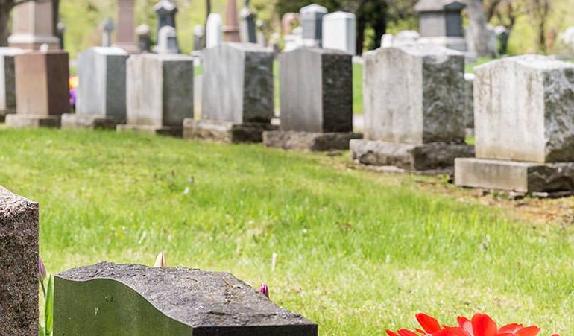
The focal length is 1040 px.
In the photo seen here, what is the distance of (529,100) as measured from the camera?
836cm

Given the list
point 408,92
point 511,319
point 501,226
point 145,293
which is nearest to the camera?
point 145,293

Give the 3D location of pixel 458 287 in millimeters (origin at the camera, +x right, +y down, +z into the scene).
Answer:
(842, 591, 5109)

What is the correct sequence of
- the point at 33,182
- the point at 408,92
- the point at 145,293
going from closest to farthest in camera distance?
the point at 145,293 → the point at 33,182 → the point at 408,92

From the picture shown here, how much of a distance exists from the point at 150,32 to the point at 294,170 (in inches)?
1785

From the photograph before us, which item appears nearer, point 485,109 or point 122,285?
point 122,285

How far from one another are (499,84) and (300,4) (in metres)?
31.9

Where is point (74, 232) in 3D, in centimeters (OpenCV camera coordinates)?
(-126, 38, 614)

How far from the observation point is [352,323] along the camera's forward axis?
14.3 feet

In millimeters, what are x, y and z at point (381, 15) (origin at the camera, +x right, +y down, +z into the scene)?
(3544, -5743, 39000)

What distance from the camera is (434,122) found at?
991 centimetres

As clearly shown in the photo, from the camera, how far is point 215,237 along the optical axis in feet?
20.6

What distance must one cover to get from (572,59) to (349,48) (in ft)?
20.8

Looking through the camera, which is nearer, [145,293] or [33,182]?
[145,293]

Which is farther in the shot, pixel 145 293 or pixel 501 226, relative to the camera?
pixel 501 226

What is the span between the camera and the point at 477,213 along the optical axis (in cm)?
724

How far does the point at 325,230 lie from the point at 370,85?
4438 millimetres

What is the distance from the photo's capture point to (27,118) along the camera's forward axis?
49.6 feet

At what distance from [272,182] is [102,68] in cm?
680

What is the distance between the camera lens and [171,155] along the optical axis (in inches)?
396

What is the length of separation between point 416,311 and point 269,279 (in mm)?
862

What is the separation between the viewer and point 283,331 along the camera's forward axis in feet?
6.71

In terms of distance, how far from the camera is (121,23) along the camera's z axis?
33.7m
